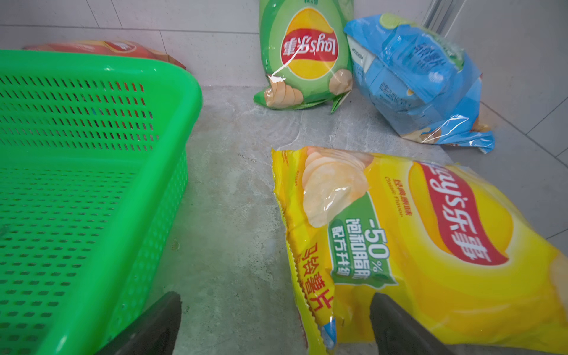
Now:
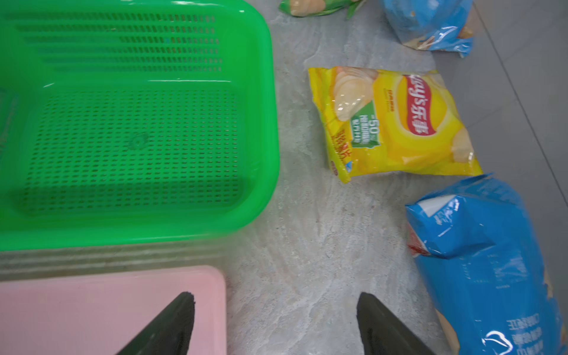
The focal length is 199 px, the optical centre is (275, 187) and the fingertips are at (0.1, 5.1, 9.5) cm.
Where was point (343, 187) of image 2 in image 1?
out of view
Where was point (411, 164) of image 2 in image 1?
[477, 329]
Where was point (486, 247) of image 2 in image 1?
out of view
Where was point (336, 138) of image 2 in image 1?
[303, 259]
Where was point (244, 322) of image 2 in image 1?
out of view
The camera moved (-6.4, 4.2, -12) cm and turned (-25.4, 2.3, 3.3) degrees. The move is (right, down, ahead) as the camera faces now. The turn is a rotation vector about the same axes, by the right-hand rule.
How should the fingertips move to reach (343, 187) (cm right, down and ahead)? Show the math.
Same point in image 1: out of view, so can't triangulate
Estimated depth ≈ 29.2 cm
Right of the camera = (x - centre x) · depth / focal length = (343 - 275) · 29.2 / 199 = 10.0 cm
Down from the camera = (y - centre y) · depth / focal length = (187 - 187) · 29.2 / 199 = 0.0 cm
Offset = (right, down, depth) - fingertips = (10.0, 0.0, 29.2) - (0.1, 5.1, 9.5) = (9.9, -5.1, 19.7) cm
Would the fingertips close on that exact spot? no
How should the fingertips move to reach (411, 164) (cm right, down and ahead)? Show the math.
Same point in image 1: (477, 329)
Lens distortion: small, but non-square pixels can throw off triangulation
Estimated depth ≈ 25.5 cm
Right of the camera ≈ 17.5 cm
Down from the camera ≈ -2.8 cm
Offset = (right, down, depth) - fingertips = (17.5, -2.8, 25.5) - (0.1, 5.1, 9.5) = (17.4, -7.9, 16.0) cm
Would the fingertips close on that exact spot? no
